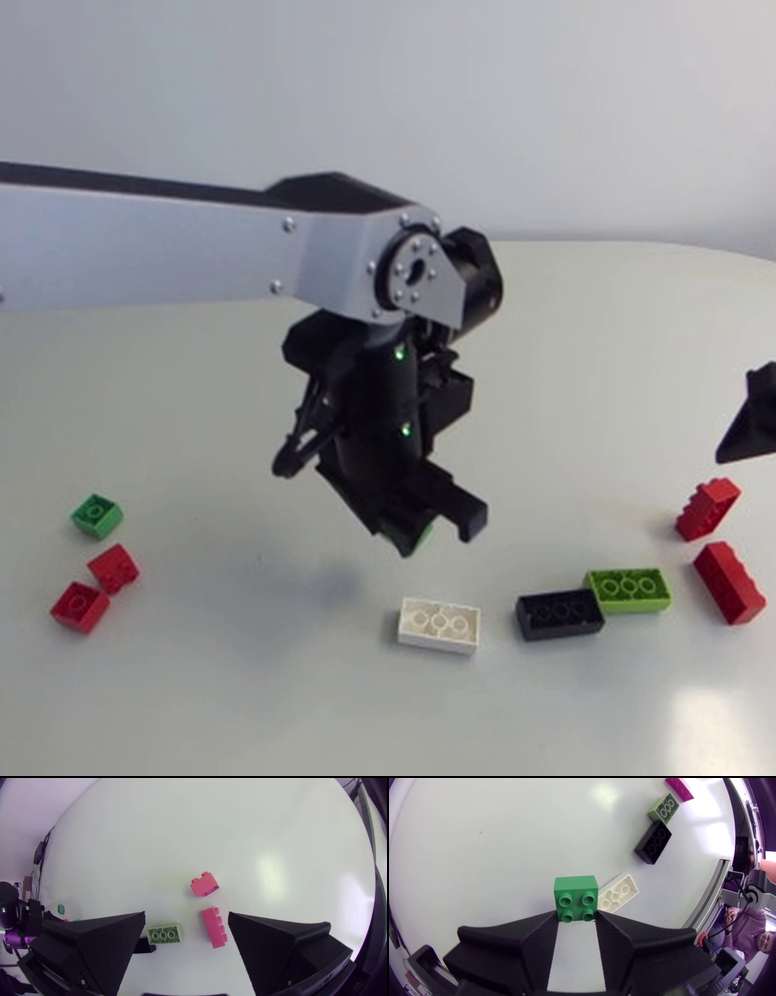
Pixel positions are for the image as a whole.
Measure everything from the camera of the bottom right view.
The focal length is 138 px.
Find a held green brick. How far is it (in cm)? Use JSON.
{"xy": [576, 896], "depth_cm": 10.1}
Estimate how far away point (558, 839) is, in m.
0.18
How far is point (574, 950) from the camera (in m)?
0.20
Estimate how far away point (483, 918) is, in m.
0.18
